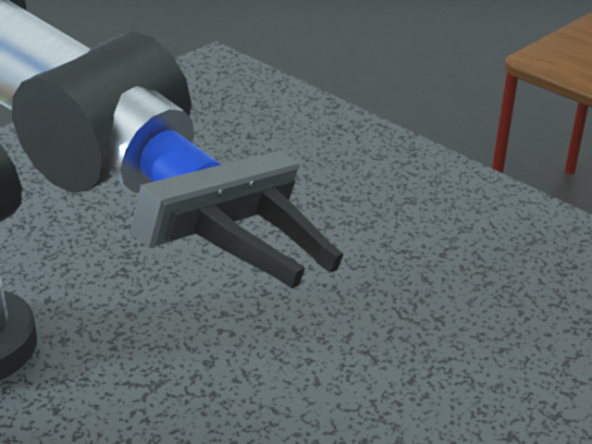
Operator: Does the camera see the surface at (532, 61) from a shorter distance than the surface at (588, 388)? (Y/N)
Robot: N
Operator: Given the surface at (357, 36) and the surface at (20, 299), return the one farther from the camera.
Robot: the surface at (357, 36)
Operator: Give me the depth of the surface at (176, 216). Give it in cm. Roughly is fine.
Robot: about 74 centimeters
Operator: The surface at (122, 346) and the surface at (80, 121): which of them is farther from the lens?
Robot: the surface at (122, 346)
Operator: what's the real distance the surface at (122, 346) to the surface at (588, 388)
Give it in cm. Roughly is fine.
Robot: about 50 centimeters
